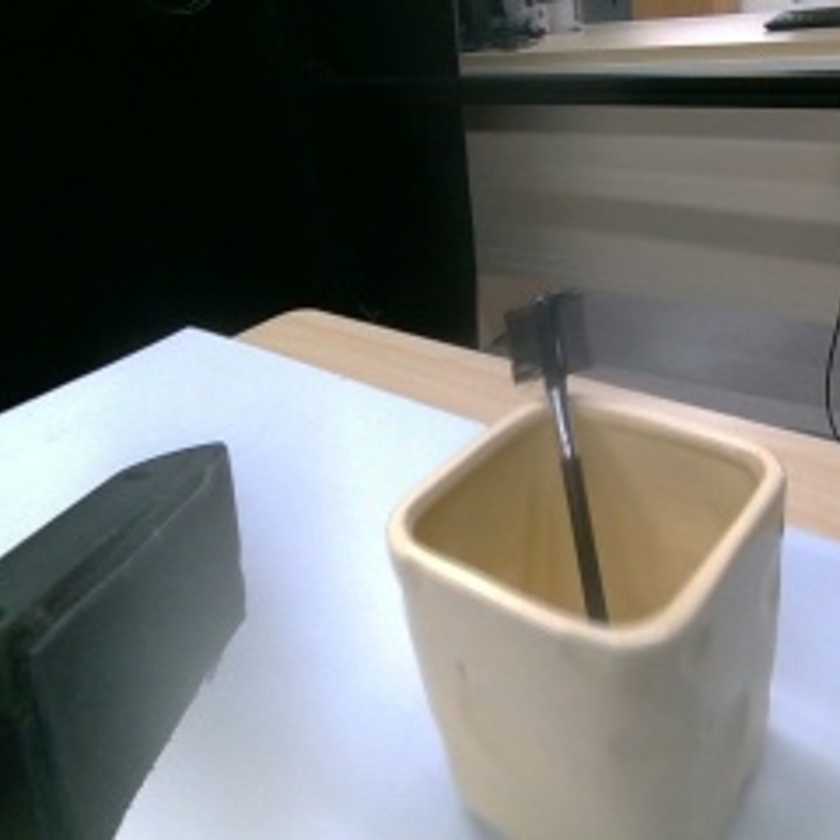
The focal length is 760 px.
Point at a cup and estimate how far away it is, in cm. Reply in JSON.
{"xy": [600, 715], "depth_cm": 15.9}
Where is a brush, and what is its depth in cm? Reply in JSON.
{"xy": [547, 327], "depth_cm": 21.8}
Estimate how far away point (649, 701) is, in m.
0.156
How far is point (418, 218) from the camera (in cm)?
136.2
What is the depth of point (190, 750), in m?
0.265
